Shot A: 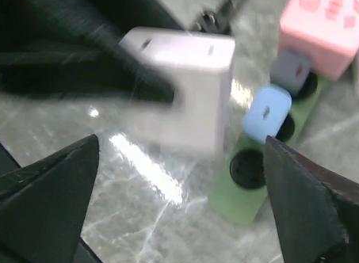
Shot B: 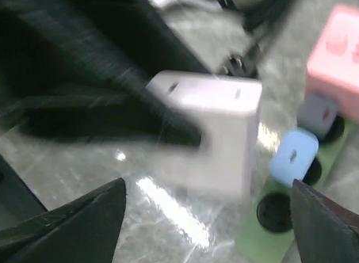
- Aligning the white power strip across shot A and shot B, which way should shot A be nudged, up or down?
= down
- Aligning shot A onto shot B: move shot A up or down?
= down
